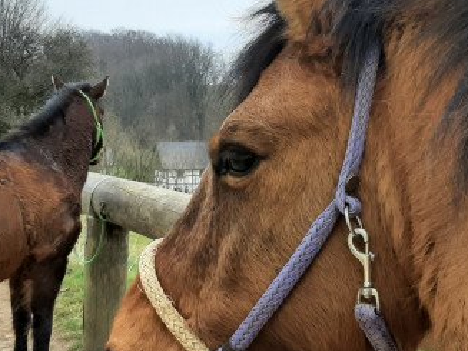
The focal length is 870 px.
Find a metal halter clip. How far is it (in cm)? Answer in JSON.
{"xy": [362, 258], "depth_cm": 86.2}
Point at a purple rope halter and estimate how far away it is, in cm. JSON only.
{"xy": [319, 239], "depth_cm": 87.4}
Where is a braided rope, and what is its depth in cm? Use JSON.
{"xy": [195, 341], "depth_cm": 93.7}
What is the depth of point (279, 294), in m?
0.89
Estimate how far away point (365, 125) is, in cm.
86.5
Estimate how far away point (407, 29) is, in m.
0.88
